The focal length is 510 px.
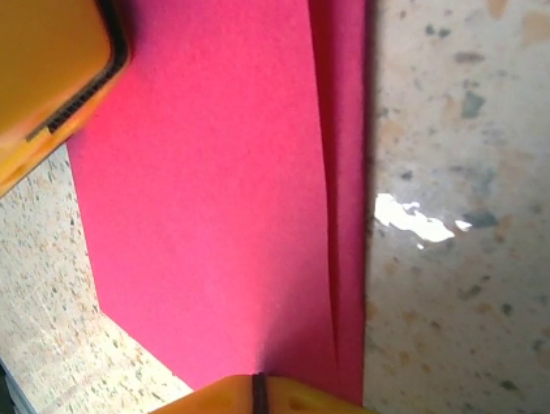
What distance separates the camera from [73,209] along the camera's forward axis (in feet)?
0.46

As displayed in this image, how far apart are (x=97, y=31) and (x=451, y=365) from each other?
0.07 meters

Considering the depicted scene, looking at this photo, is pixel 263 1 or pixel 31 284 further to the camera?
pixel 31 284

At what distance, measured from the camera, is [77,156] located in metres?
0.12

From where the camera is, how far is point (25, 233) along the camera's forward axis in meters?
0.19

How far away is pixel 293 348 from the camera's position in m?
0.08

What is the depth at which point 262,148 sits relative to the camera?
7.2 cm

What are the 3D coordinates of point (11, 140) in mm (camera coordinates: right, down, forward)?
(-39, -10, 74)

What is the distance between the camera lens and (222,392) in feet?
0.27

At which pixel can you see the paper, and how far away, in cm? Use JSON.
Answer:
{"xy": [218, 157], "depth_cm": 8.0}

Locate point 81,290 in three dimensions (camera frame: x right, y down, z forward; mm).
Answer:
(-61, 26, 158)

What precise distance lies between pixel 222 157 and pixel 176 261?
0.104 feet

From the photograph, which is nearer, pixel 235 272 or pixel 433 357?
pixel 433 357

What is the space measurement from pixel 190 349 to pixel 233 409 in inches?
1.50

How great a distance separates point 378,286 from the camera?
0.219 ft

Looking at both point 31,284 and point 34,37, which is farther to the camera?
point 31,284

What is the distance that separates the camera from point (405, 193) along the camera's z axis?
5.9 centimetres
